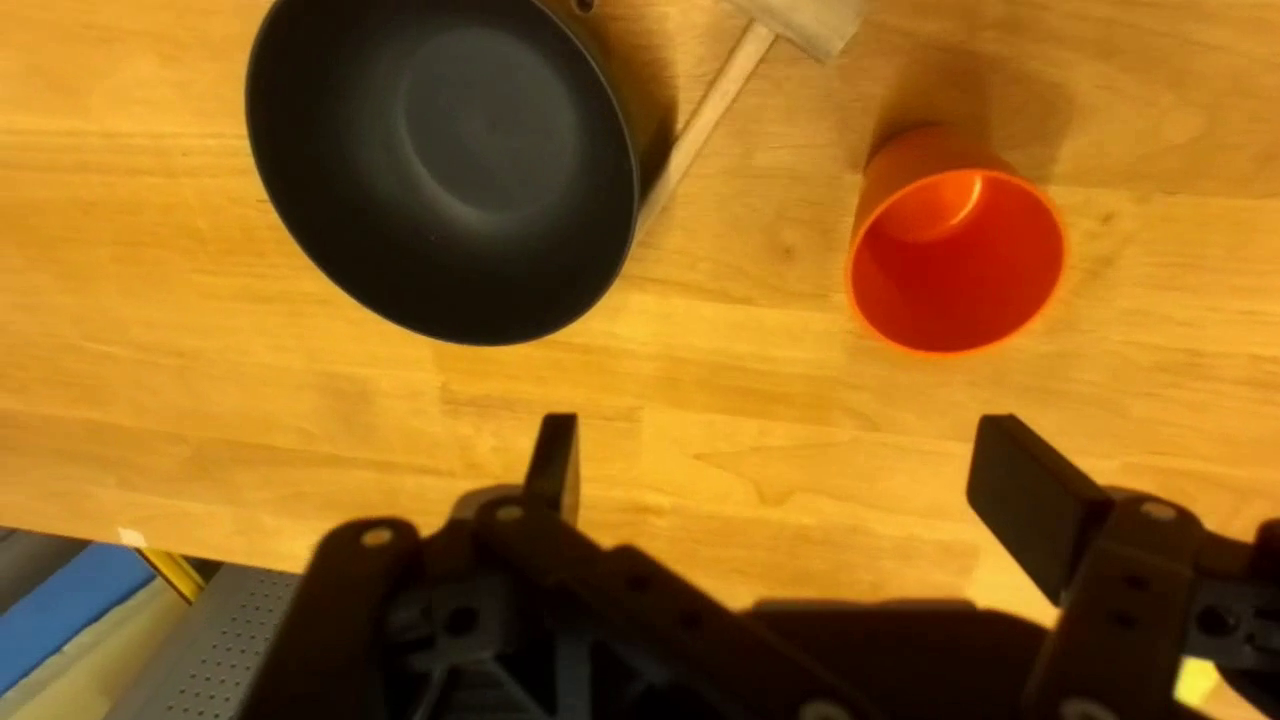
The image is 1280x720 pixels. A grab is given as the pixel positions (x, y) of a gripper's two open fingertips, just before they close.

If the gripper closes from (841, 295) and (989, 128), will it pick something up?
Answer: Yes

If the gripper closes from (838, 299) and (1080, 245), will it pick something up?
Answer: Yes

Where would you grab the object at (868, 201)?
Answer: [[830, 217], [1036, 142]]

